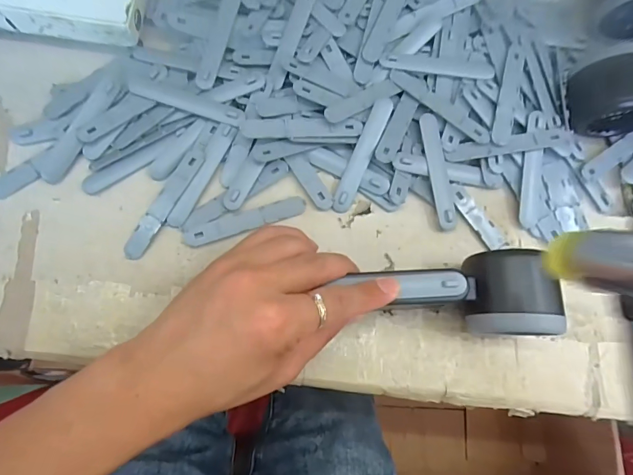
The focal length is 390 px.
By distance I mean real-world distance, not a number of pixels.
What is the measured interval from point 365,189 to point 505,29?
0.192 m

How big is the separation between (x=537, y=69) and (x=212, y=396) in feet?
1.193

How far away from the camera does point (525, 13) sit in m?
0.367

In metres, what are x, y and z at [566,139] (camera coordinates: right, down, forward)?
(0.199, -0.079, 0.334)

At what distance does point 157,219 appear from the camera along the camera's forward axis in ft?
0.925

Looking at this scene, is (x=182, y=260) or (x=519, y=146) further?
(x=519, y=146)

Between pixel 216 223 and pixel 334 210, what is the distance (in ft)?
0.305

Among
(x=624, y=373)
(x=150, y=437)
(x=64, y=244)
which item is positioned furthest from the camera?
(x=624, y=373)

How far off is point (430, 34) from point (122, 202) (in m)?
0.293

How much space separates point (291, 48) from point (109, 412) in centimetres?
29.1

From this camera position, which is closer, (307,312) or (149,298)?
(307,312)

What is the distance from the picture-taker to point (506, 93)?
33.6cm

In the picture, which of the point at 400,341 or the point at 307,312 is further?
the point at 400,341

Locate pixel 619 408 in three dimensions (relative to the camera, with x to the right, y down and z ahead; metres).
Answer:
(0.216, 0.123, 0.303)

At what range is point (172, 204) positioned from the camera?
0.285m

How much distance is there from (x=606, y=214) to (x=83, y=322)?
1.370 ft

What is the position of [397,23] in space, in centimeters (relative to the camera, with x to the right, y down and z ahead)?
(6.7, -18.1, 33.7)

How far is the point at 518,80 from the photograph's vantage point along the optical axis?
34.3cm

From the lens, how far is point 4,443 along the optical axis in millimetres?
182

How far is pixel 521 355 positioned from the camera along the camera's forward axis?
0.305m

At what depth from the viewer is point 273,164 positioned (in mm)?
307

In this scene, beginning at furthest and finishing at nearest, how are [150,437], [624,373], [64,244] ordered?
[624,373] → [64,244] → [150,437]

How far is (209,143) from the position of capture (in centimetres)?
29.7
